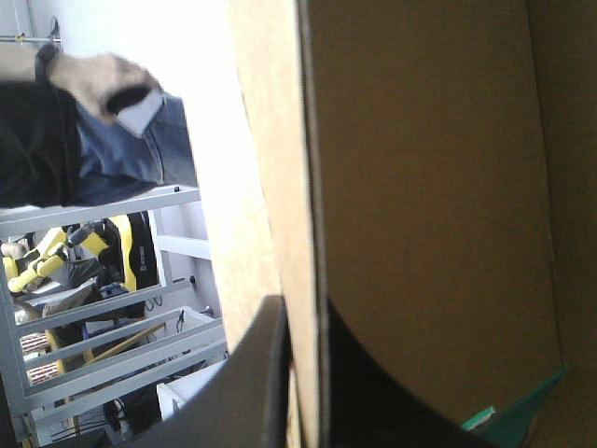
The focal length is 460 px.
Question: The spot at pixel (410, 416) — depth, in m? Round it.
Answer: I'd say 0.06 m.

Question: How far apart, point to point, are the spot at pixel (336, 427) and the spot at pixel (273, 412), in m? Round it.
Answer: Somewhere around 0.01 m.

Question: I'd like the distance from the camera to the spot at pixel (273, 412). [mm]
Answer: The spot at pixel (273, 412) sits about 67 mm away.

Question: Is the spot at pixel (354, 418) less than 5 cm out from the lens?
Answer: no

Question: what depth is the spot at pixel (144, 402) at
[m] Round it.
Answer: The depth is 2.00 m.

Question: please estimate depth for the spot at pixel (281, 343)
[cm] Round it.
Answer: I'd say 9 cm.

